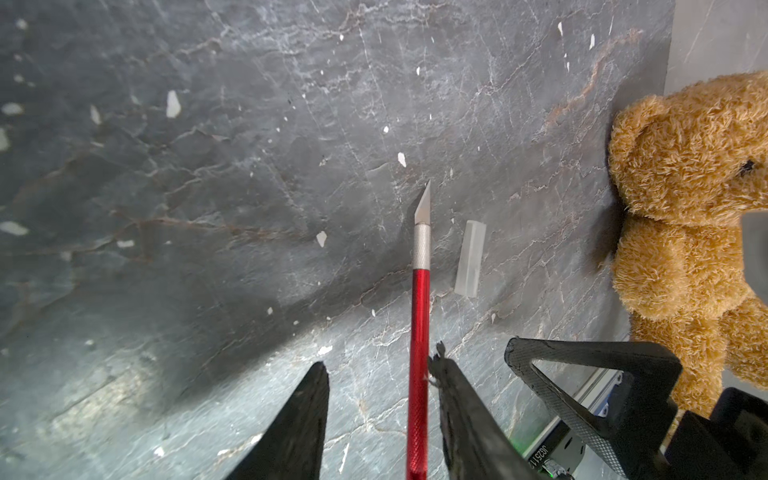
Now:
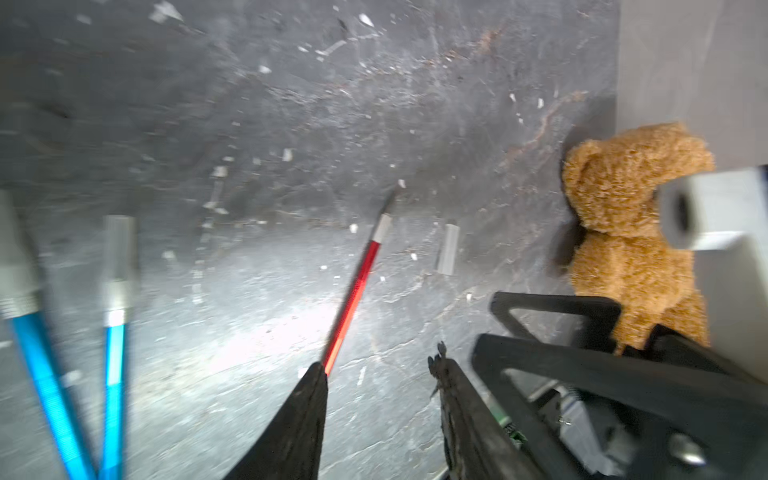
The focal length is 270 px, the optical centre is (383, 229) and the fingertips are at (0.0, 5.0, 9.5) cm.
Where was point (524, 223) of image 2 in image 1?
[562, 212]
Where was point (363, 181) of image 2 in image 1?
[337, 155]
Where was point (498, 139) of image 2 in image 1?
[539, 92]
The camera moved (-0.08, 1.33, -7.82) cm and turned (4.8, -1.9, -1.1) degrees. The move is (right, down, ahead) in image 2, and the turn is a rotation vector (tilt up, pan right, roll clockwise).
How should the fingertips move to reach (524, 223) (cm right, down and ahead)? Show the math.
Match in image 1: (562, 212)
Lens distortion: small
With the camera's turn undone = (562, 212) rotated by (-4.8, 1.9, 1.1) degrees = (575, 238)
Parallax in x = 575 - 524 = 51 px
Pixels from centre = 575 - 383 = 192 px
Depth = (focal length · move right - pixels from centre · move ahead) / parallax = (270 · (-0.08) - 192 · (-7.82)) / 51 = (-21.6 - (-1501.44)) / 51 = 1479.84 / 51 = 29.0 cm
Right of the camera = (x - centre x) · depth / focal length = (524 - 383) · 29.0 / 270 = 15.1 cm
Down from the camera = (y - centre y) · depth / focal length = (223 - 229) · 29.0 / 270 = -0.6 cm
Offset = (right, down, depth) - fingertips = (15.1, -0.6, 29.0) - (0.0, 5.0, 9.5) = (15.1, -5.6, 19.5) cm
Between the fingers? no
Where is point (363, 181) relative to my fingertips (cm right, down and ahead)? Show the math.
Match in image 1: (337, 155)
Lens distortion: small
With the camera's turn undone = (337, 155) rotated by (-4.8, 1.9, 1.1) degrees = (348, 178)
Parallax in x = 348 - 363 = -15 px
Pixels from centre = 348 - 383 = -35 px
Depth = (focal length · move right - pixels from centre · move ahead) / parallax = (270 · (-0.08) - (-35) · (-7.82)) / (-15) = (-21.6 - 273.7) / (-15) = -295.3 / (-15) = 19.7 cm
Right of the camera ≈ -1.5 cm
Down from the camera ≈ -3.3 cm
Offset = (right, down, depth) - fingertips = (-1.5, -3.3, 19.7) - (0.0, 5.0, 9.5) = (-1.5, -8.3, 10.2) cm
Between the fingers? no
